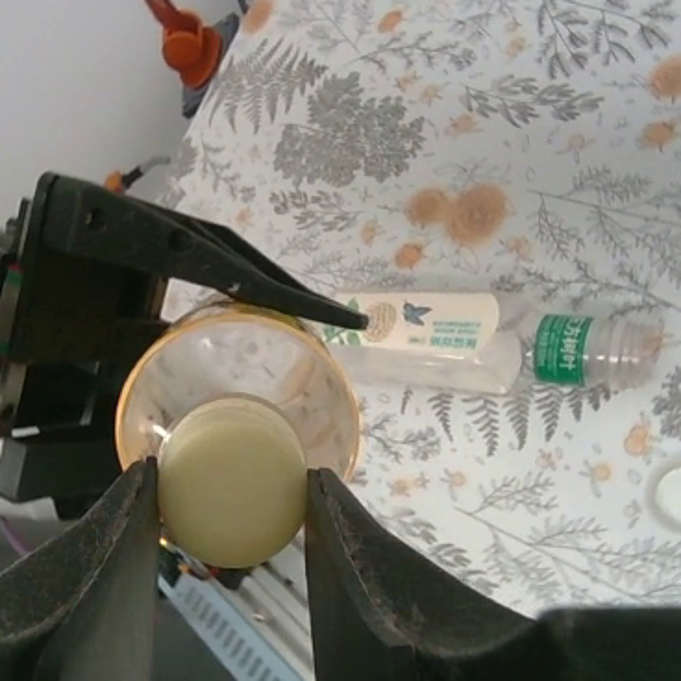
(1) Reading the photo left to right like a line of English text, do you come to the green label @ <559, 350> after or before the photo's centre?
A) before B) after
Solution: B) after
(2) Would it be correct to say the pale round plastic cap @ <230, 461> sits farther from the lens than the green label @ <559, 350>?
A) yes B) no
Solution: B) no
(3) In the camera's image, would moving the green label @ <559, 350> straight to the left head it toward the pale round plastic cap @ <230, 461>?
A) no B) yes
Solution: B) yes
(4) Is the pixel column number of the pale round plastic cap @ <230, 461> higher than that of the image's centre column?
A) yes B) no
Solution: B) no
